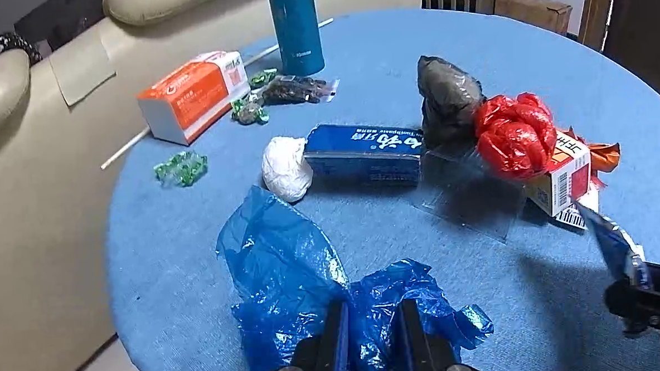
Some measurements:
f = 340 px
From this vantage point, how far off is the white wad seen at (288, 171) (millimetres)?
276 millimetres
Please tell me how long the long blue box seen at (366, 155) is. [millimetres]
90 millimetres
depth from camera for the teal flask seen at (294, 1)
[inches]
15.3 inches
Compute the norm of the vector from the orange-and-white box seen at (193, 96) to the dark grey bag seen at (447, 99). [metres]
0.306 metres
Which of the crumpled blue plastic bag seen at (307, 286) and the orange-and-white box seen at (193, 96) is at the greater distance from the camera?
the orange-and-white box
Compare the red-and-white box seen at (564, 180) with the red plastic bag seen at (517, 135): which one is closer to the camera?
the red plastic bag
